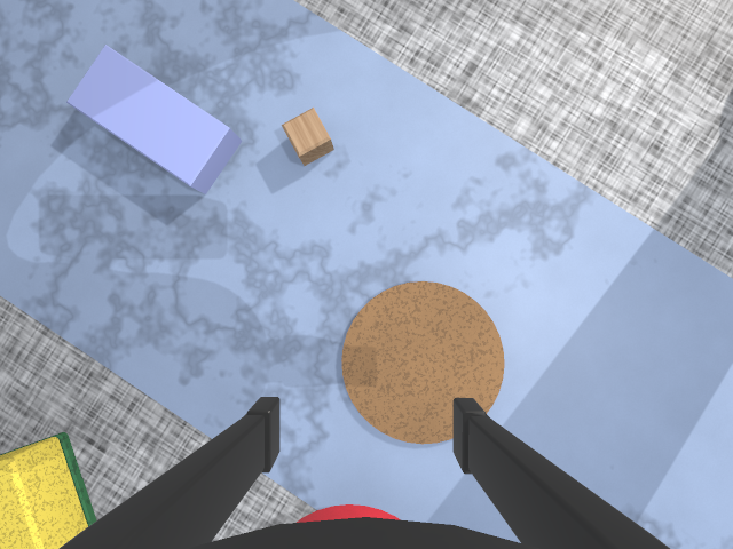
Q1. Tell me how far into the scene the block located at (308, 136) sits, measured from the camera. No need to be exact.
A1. 219 millimetres.

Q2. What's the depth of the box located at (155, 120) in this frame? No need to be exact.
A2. 220 millimetres.

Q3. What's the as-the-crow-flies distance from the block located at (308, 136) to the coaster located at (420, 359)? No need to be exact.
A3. 142 millimetres.

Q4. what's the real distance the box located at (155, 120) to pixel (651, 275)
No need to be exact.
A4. 297 millimetres.

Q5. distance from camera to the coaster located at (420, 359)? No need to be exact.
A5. 232 millimetres.

